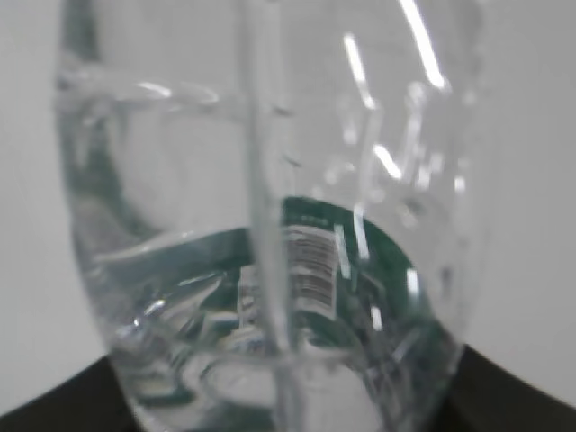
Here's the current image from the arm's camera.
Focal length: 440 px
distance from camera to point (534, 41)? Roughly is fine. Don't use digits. twenty-nine centimetres
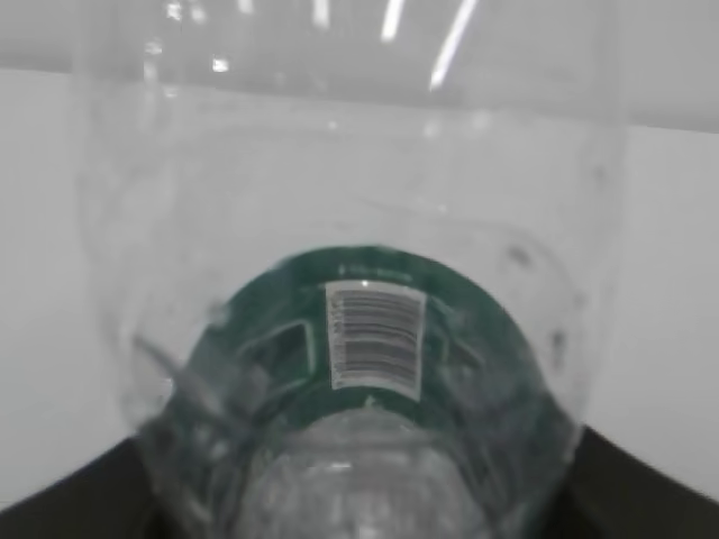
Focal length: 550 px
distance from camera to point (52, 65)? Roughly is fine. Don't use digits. forty-one centimetres
